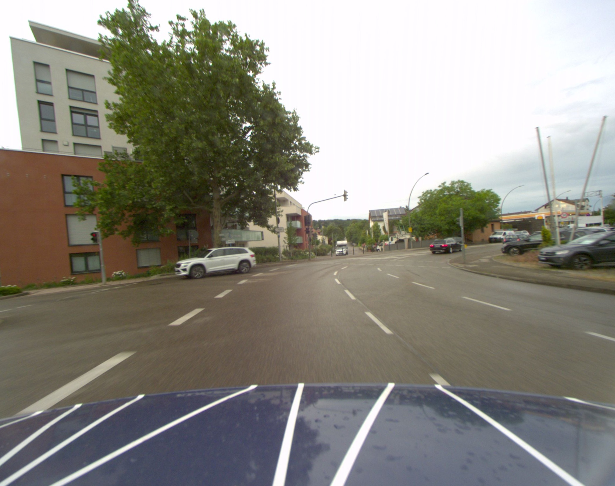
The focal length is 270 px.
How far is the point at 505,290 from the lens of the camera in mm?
8955

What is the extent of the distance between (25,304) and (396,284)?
14576mm

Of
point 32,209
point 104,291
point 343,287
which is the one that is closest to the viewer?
point 343,287

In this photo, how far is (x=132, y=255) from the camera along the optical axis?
21.1 m

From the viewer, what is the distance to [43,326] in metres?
6.29

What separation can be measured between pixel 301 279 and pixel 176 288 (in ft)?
18.6

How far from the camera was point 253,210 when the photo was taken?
21.6 meters

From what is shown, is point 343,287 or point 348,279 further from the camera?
point 348,279

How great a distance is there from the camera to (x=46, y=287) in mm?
16756

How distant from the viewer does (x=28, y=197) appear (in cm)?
1782

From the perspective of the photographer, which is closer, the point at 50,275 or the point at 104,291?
the point at 104,291

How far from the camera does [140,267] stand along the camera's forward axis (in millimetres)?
21479

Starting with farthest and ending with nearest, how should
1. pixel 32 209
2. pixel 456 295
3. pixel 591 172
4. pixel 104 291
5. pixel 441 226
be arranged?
pixel 441 226 > pixel 32 209 > pixel 591 172 > pixel 104 291 > pixel 456 295

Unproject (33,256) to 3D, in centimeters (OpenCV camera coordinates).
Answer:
(-1874, 92, 1785)

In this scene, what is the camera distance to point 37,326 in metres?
6.25

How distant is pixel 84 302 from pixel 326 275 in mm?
10246

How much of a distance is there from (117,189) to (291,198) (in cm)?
3949

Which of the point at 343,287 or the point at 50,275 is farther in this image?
the point at 50,275

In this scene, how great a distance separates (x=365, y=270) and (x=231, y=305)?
1017 cm

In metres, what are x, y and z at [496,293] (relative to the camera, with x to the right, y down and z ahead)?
(5.88, 1.57, 8.39)

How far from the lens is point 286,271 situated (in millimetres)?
16807

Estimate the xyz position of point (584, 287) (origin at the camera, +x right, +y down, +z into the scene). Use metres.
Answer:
(8.26, 1.35, 8.09)

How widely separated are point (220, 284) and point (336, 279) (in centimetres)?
544
